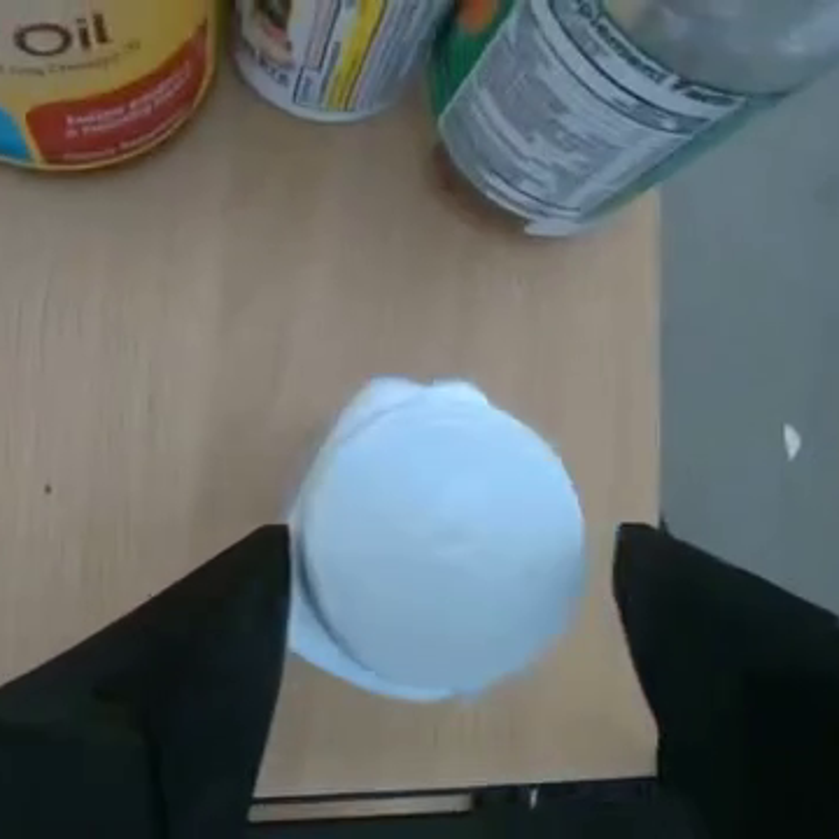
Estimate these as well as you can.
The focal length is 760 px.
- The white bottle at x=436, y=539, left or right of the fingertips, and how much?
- Seen from the wrist camera, the white bottle at x=436, y=539 is offset from the fingertips by 0.003m left.
